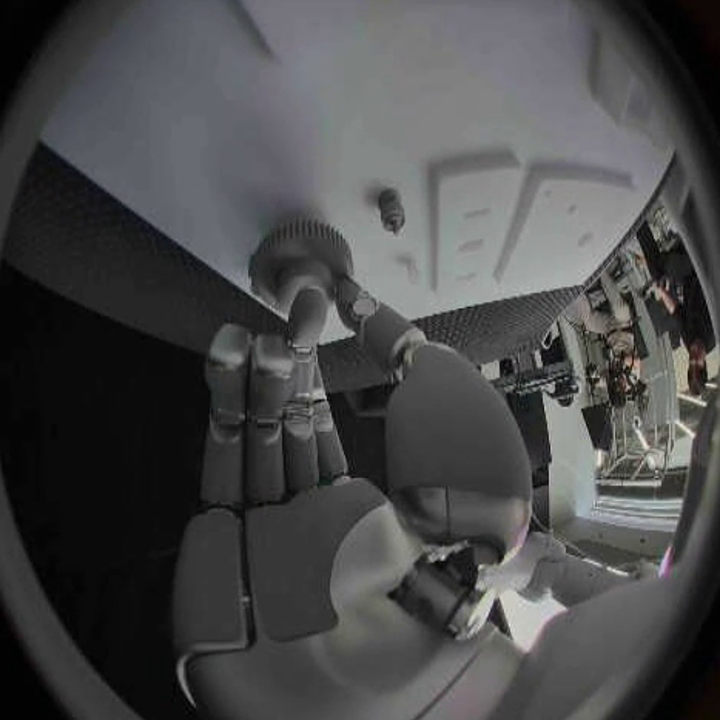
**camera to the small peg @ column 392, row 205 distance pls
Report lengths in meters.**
Roughly 0.099 m from the viewpoint.

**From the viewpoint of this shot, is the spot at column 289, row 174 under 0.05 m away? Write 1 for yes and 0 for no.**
0

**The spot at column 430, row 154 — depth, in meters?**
The camera is 0.082 m from the spot at column 430, row 154.

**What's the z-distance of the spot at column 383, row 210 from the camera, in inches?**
I'd estimate 4.0 in.

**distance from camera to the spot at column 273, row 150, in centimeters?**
About 7.3 cm.

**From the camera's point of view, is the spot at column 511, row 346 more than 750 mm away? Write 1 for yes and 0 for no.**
0

